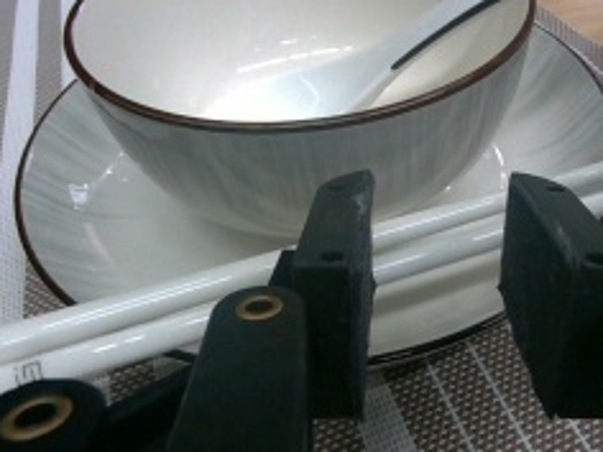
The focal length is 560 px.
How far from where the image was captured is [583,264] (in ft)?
0.212

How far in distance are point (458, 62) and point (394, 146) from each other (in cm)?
7.1

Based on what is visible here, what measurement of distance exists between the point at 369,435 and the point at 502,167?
98mm

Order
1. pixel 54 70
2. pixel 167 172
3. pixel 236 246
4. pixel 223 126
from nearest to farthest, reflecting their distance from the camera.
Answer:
pixel 223 126 < pixel 167 172 < pixel 236 246 < pixel 54 70

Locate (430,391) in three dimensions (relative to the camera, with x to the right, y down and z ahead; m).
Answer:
(0.033, 0.042, 0.140)

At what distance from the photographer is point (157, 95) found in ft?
0.525

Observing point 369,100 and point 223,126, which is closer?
point 223,126

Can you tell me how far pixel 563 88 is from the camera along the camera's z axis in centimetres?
17.5

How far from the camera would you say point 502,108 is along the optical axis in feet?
0.413

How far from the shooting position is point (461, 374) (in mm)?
142

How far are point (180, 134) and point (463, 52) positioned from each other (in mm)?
97

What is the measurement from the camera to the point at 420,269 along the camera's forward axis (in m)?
0.118

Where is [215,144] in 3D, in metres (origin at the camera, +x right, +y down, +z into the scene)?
(-0.016, -0.015, 0.107)

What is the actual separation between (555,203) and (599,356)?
0.94 inches

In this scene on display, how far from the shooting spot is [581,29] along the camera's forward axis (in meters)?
0.244

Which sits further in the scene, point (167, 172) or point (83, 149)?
point (83, 149)

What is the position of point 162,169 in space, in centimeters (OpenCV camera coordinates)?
(-2.9, -1.2, 12.5)

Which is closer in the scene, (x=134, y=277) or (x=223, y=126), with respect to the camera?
(x=223, y=126)

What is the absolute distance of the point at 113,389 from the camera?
15.1cm

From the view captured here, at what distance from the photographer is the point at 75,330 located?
0.103 metres

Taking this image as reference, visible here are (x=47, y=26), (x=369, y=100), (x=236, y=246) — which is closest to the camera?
(x=369, y=100)

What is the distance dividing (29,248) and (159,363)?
4.3 cm

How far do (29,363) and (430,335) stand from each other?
0.243 feet
